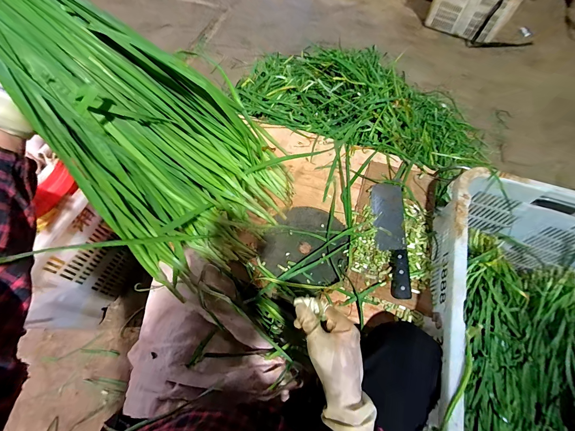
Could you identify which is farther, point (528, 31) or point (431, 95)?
point (528, 31)

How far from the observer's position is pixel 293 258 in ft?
1.822

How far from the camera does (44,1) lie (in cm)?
19.7

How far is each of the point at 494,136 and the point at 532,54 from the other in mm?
653

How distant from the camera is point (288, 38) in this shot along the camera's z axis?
139.7 cm

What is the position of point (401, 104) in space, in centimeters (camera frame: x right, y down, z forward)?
(35.3, -34.3, 80.2)

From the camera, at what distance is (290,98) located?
2.486ft

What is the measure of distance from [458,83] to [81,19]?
58.25 inches

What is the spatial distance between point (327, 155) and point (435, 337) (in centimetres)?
47.3

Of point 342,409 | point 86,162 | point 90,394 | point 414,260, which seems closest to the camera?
point 86,162

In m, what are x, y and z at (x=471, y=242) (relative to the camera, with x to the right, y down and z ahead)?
(0.458, 0.067, 0.645)

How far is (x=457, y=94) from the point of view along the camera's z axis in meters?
1.178

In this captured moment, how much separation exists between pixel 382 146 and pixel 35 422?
109.2cm

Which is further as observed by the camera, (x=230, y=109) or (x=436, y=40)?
(x=436, y=40)

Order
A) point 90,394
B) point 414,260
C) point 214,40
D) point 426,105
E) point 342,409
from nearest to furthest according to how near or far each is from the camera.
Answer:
1. point 342,409
2. point 414,260
3. point 90,394
4. point 426,105
5. point 214,40

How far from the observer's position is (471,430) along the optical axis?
568 millimetres

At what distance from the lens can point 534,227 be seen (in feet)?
2.001

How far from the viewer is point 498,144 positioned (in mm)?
1020

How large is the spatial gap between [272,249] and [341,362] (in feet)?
0.974

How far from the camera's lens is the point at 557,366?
58.2 centimetres

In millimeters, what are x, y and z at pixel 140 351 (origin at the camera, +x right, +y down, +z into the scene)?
(-235, 218, 414)

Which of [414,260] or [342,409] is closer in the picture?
[342,409]

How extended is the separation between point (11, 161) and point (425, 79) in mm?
1479
